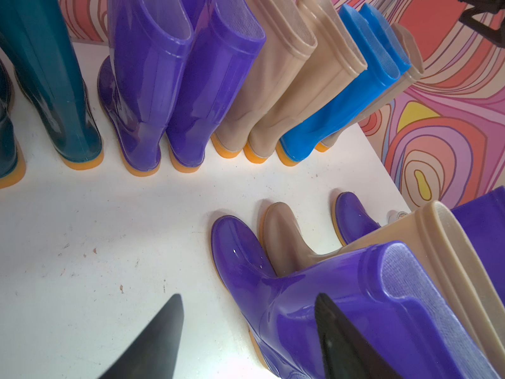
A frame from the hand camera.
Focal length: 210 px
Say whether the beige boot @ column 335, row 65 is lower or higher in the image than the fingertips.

higher

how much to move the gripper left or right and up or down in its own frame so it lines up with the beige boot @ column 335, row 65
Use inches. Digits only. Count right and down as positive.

4.8, -3.8

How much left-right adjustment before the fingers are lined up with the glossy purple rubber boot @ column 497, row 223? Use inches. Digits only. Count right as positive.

13.3

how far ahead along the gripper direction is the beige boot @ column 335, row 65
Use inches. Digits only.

10.8

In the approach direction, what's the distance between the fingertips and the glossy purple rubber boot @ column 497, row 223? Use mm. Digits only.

172

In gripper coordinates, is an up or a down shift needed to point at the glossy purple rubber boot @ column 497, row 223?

down

